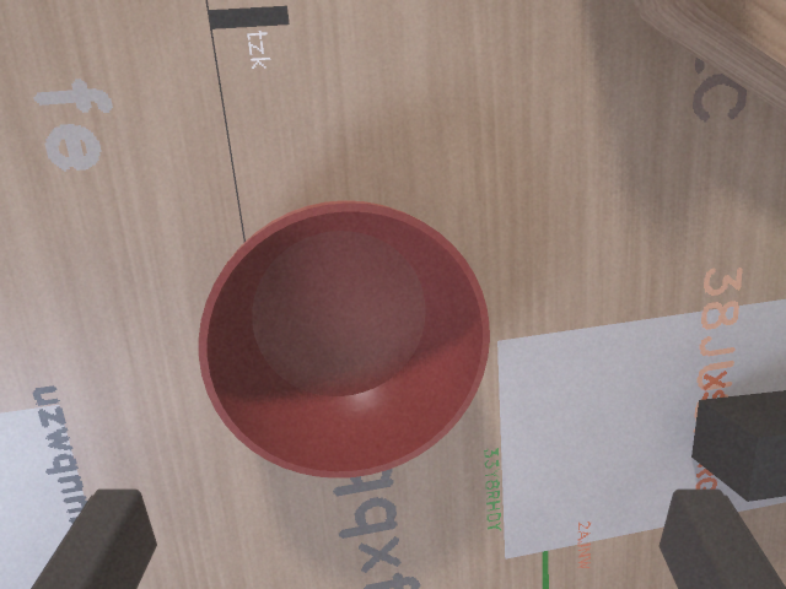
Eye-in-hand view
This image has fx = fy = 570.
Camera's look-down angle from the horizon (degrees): 72 deg
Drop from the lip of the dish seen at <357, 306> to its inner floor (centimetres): 4 centimeters
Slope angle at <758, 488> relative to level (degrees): 0 deg
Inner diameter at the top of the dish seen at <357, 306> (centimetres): 10 centimeters
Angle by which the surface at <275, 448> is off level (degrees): 88 deg
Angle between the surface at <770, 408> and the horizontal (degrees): 90 deg
